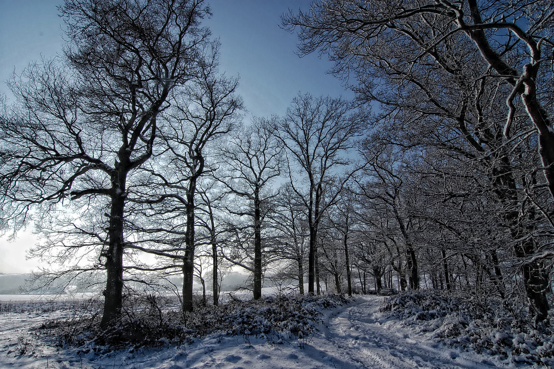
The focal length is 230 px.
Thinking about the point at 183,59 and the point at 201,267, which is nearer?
the point at 183,59

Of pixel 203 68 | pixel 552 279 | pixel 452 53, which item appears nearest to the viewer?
pixel 552 279

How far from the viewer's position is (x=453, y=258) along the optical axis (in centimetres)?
723

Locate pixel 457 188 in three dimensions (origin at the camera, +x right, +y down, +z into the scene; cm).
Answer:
(482, 10, 622)

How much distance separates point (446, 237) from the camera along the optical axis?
7191 mm

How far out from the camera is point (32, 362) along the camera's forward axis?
5113 mm

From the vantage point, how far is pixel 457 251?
588 centimetres

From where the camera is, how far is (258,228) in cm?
1581

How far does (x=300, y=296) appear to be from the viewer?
1291 centimetres

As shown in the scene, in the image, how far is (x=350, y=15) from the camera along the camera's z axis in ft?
17.0

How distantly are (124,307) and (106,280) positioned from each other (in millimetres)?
1087

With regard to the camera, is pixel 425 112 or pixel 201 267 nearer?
pixel 425 112

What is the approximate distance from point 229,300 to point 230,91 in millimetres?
15169

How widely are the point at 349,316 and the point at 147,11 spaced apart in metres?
14.5

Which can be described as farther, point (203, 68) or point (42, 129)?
point (203, 68)

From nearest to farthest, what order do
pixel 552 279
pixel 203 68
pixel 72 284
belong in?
1. pixel 552 279
2. pixel 72 284
3. pixel 203 68

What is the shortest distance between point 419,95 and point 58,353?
1200 centimetres

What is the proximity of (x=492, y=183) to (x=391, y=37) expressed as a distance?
4.56 meters

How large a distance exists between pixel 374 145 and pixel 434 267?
4932 millimetres

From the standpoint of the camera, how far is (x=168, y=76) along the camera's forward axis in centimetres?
962

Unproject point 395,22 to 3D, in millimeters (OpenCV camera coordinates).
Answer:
(3033, -4133, 5961)

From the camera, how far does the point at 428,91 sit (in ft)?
21.9

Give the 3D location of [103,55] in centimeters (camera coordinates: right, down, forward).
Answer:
(-629, -467, 847)
